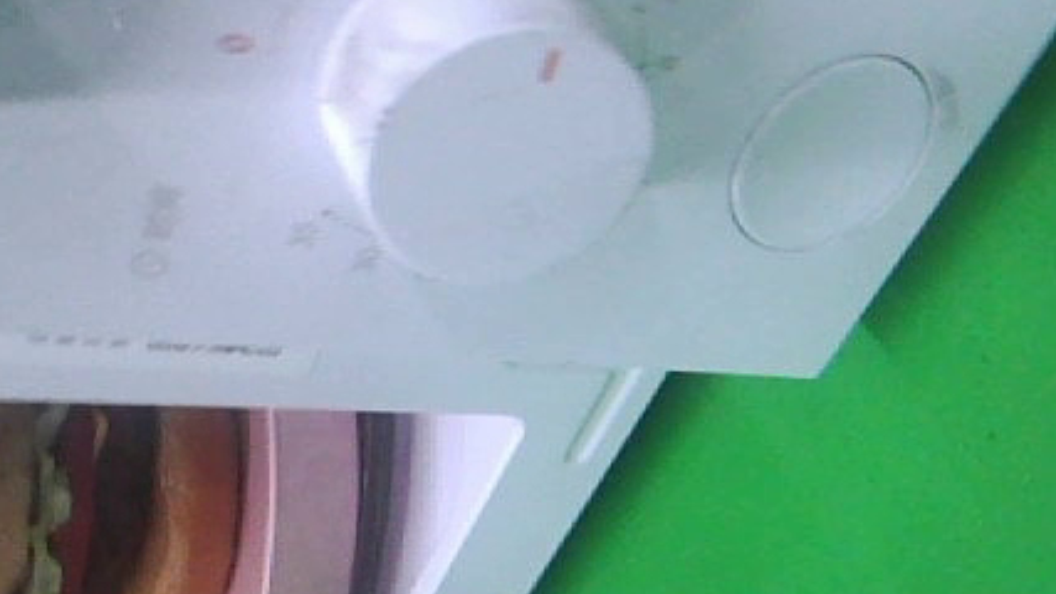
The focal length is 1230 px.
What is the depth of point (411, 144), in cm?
13.2
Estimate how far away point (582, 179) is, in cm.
14.5
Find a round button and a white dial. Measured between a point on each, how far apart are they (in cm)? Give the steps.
Round button: at (837, 159), depth ≈ 18.3 cm
White dial: at (485, 105), depth ≈ 13.2 cm
Offset across the image ≈ 4.6 cm
Depth offset = 18.3 - 13.2 = 5.1 cm
Straight-line distance = √(offset across the image² + depth offset²) = √(4.6² + 5.1²) = 6.9 cm
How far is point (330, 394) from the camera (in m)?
0.178
